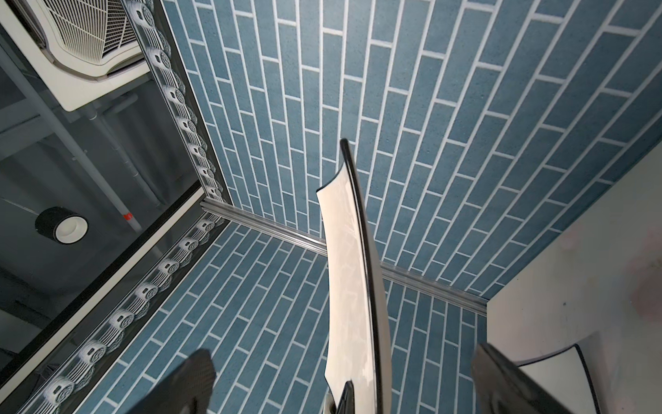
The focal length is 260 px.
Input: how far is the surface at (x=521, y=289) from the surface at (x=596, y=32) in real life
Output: roughly 17.9 inches
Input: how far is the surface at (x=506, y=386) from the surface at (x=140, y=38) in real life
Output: roughly 32.0 inches
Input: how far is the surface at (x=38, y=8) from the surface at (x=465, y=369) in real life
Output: roughly 83.9 inches
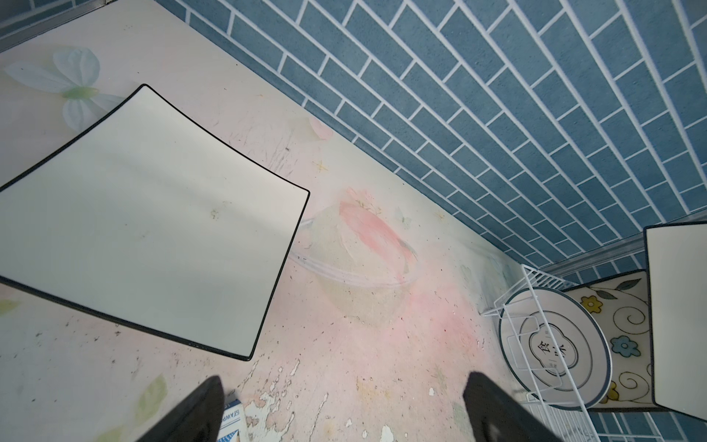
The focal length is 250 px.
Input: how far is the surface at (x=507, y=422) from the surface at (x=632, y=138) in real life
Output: roughly 27.2 inches
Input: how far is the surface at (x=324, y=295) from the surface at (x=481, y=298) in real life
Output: roughly 15.7 inches
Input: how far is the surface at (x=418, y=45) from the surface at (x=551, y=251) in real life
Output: roughly 27.6 inches
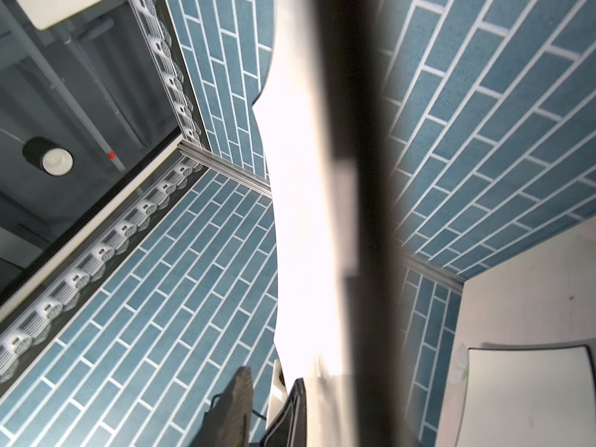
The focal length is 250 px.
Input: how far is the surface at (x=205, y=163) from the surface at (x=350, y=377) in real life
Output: roughly 34.0 inches
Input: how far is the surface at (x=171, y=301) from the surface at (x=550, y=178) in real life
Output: roughly 31.9 inches
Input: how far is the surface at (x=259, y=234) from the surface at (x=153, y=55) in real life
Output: roughly 19.8 inches
